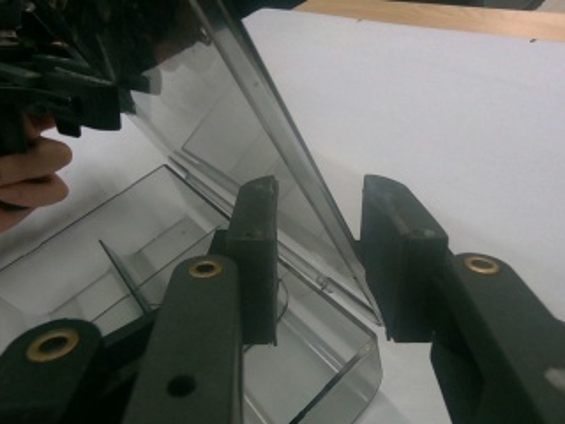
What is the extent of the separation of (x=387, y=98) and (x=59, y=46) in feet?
0.79

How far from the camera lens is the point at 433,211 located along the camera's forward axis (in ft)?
0.73

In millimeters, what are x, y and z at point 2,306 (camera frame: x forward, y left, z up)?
(211, 152, -51)

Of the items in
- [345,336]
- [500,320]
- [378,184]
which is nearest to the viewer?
[500,320]

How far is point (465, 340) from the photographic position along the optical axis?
64 millimetres

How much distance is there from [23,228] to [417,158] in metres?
0.32

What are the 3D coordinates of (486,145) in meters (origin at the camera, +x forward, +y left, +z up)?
(0.248, -0.134, 0.044)

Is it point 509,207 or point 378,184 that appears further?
point 509,207

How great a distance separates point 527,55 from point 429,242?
0.31 metres

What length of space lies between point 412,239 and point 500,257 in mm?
147

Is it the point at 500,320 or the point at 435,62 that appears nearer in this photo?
the point at 500,320

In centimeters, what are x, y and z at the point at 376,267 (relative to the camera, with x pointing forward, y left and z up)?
(8.7, -2.2, -1.3)

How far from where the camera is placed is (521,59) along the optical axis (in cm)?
30.2

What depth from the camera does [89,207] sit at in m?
0.32

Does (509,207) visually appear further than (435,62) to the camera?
No

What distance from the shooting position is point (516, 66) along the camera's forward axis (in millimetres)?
296

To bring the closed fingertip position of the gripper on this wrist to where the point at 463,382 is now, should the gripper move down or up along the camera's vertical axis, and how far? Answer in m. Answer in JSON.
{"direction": "down", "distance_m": 0.021}

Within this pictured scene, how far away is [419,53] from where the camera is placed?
13.96 inches

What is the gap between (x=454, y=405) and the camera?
0.07 metres

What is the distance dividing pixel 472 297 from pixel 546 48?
13.13 inches

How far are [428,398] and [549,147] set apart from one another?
174mm

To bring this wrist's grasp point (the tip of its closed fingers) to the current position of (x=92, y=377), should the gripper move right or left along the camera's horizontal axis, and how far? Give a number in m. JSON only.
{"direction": "left", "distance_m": 0.039}

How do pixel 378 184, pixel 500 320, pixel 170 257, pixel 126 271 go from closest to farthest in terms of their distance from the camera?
pixel 500 320 < pixel 378 184 < pixel 126 271 < pixel 170 257

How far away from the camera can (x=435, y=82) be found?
12.37 inches

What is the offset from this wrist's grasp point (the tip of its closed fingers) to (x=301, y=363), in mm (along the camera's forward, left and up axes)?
(61, 3, -60)

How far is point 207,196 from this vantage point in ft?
0.70

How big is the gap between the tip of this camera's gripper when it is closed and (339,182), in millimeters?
153
